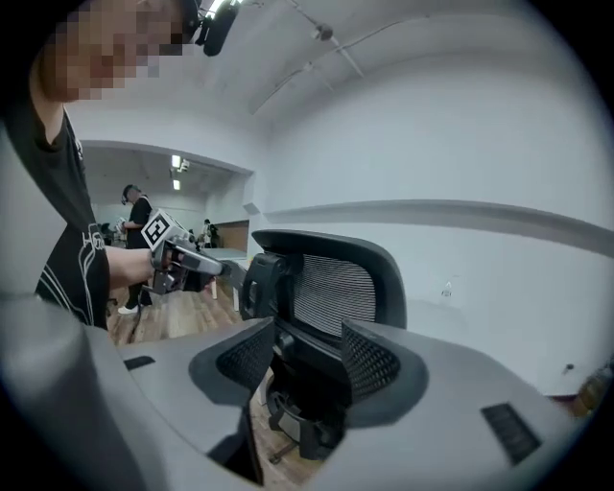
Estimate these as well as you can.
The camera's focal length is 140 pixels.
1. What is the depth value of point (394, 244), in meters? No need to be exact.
Roughly 1.06m.
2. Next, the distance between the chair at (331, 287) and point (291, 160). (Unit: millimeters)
Straight line: 1929mm.
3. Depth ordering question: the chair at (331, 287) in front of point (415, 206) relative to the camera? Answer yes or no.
yes
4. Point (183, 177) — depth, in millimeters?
3928mm from the camera.
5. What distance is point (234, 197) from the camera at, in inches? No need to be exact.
Estimated at 127in.
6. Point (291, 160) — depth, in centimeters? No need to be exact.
171cm from the camera.
